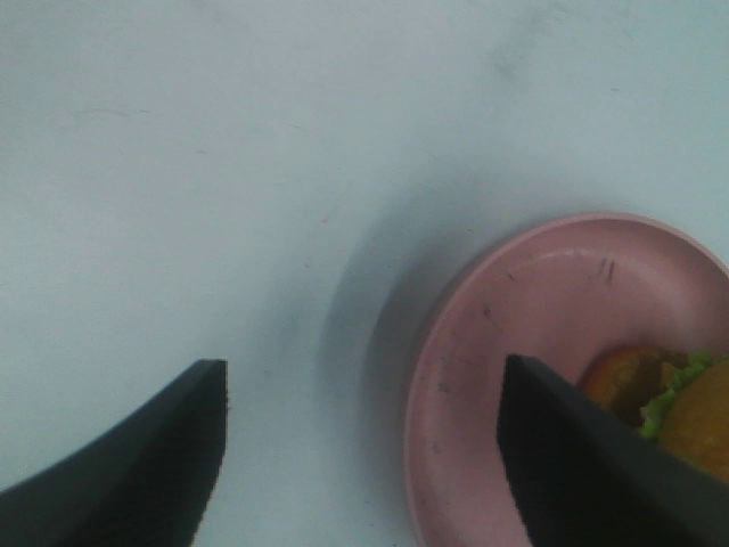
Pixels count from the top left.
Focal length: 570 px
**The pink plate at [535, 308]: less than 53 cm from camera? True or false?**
True.

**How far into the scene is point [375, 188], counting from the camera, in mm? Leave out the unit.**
254

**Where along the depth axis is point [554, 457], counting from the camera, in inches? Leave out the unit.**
3.7

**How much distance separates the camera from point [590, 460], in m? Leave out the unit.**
0.081

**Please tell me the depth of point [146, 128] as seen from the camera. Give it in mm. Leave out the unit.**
226

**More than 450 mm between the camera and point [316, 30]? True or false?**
False.

